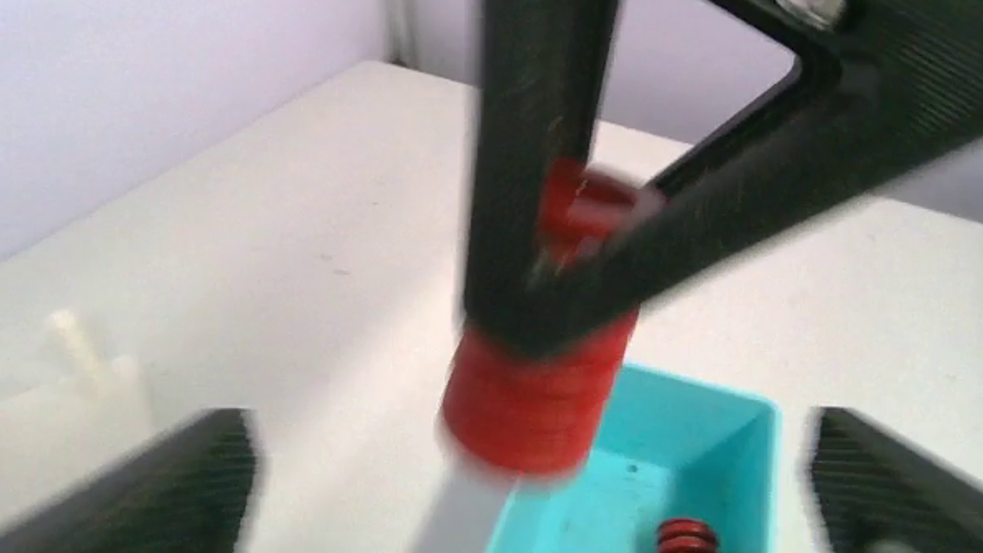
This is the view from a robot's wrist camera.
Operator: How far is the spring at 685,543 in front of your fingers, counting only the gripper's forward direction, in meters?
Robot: 0.130 m
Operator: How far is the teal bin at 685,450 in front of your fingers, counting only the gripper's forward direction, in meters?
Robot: 0.186 m
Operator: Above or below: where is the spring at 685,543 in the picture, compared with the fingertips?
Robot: below
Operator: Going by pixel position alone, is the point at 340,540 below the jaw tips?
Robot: yes
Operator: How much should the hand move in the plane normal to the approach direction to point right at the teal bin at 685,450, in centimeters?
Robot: right by 8.7 cm, down by 18.5 cm
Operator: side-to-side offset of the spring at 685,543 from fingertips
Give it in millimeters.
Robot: right by 74 mm
